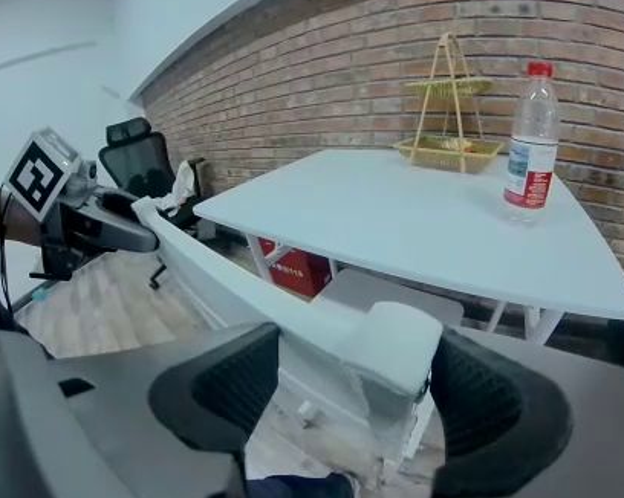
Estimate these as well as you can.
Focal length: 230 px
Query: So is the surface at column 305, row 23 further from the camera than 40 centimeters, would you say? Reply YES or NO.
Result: YES
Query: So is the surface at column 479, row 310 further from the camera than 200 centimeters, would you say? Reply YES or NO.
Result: NO
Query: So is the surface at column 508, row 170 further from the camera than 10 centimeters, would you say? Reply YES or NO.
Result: YES
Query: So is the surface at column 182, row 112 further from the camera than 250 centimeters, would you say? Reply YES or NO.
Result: NO
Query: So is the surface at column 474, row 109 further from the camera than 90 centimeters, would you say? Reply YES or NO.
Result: NO
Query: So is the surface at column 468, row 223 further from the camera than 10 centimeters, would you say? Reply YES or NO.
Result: YES
